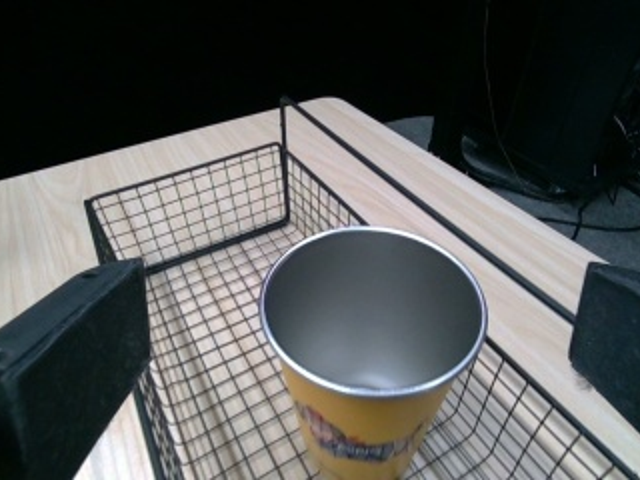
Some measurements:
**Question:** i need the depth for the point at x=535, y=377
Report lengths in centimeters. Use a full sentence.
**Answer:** From the lens, the point at x=535, y=377 is about 26.7 centimeters away.

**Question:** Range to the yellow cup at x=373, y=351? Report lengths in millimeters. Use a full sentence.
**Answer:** From the viewpoint of this photo, the yellow cup at x=373, y=351 is 252 millimeters away.

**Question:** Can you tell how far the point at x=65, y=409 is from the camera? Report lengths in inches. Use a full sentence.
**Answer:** The point at x=65, y=409 appears at a camera distance of 2.5 inches.

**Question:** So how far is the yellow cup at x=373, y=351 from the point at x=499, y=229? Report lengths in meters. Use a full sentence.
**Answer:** The distance separating the yellow cup at x=373, y=351 and the point at x=499, y=229 is roughly 0.192 meters.

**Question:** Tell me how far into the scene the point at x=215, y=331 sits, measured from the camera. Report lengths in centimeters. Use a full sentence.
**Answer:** Measured from the camera, the point at x=215, y=331 is 29.5 centimeters away.

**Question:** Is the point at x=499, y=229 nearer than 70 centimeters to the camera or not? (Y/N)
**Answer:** Y

